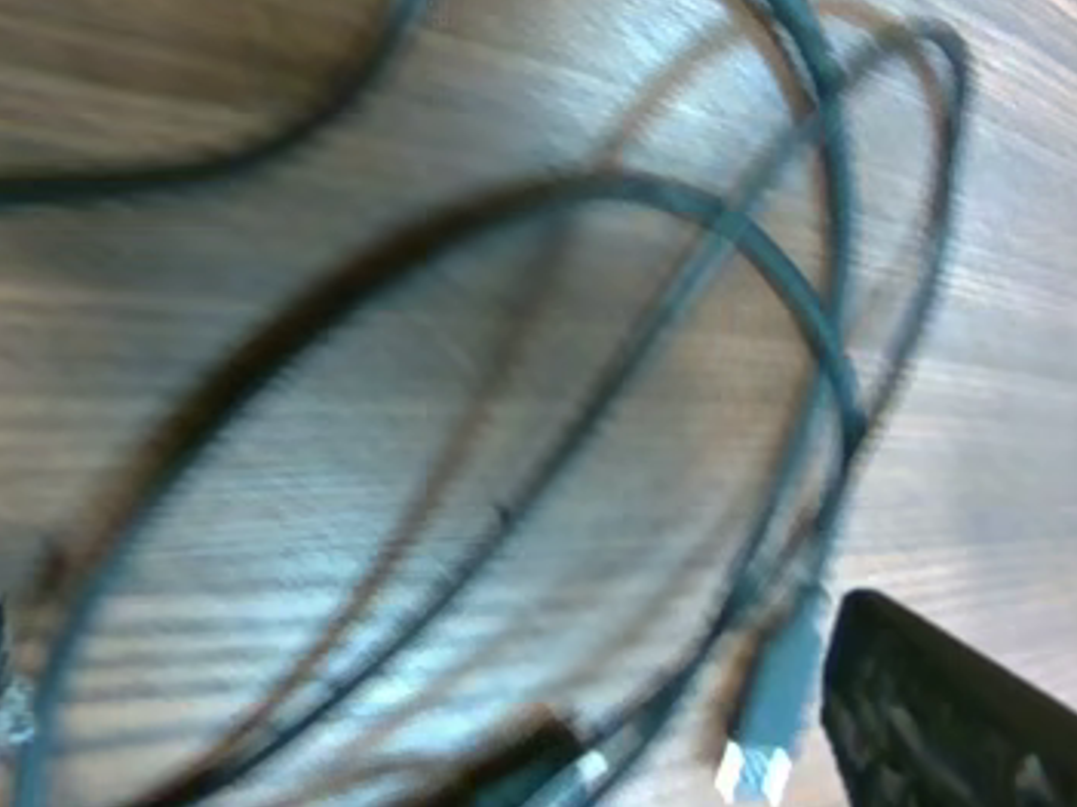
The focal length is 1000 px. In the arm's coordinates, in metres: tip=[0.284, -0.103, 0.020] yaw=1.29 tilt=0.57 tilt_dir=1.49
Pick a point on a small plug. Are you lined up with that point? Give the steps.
Small plug: pixel (783, 676)
Where the gripper would land: (268, 461)
Offset right in the picture ≈ 0.115 m
Offset up in the picture ≈ -0.088 m
Picture right, in the arm's axes = (cos(yaw), sin(yaw)) = (cos(1.29), sin(1.29)) = (0.277, 0.961)
Picture up, in the arm's axes = (-sin(yaw), cos(yaw)) = (-0.961, 0.277)
Move = offset right * picture right + offset up * picture up = 0.115 * (0.277, 0.961) + (-0.088) * (-0.961, 0.277) = (0.116, 0.086) m
New position = tip + move = (0.284, -0.103) + (0.116, 0.086) = (0.400, -0.017) m
Distance to move = sqrt(0.116^2 + 0.086^2) = 0.144 m
Lined up (within 0.02 m)? 0.144 >= 0.02, so no
